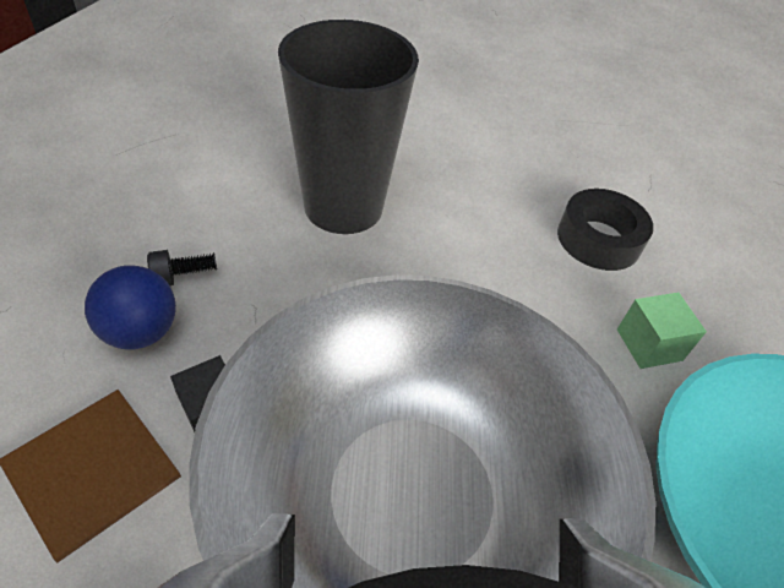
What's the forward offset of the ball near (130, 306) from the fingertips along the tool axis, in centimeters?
Approximately 10.9 cm.

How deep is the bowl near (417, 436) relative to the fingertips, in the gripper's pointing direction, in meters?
The bowl near (417, 436) is 0.115 m ahead.

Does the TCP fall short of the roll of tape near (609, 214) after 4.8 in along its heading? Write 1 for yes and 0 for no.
1

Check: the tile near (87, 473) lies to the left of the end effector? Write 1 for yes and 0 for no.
1

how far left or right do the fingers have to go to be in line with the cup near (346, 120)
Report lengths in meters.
It's 0.032 m left.

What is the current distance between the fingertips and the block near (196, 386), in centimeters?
Distance is 14.8 cm.

